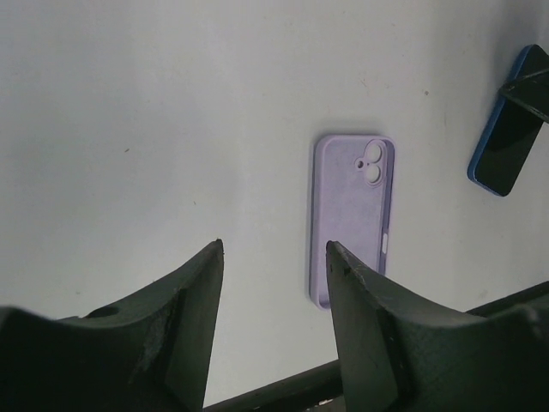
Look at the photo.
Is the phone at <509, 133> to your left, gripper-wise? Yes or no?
no
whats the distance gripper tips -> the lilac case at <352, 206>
My estimate: 6.1 inches.
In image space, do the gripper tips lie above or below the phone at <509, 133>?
The gripper tips appear below the phone at <509, 133> in the photo.
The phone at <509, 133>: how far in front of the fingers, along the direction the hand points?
Approximately 7.5 inches.
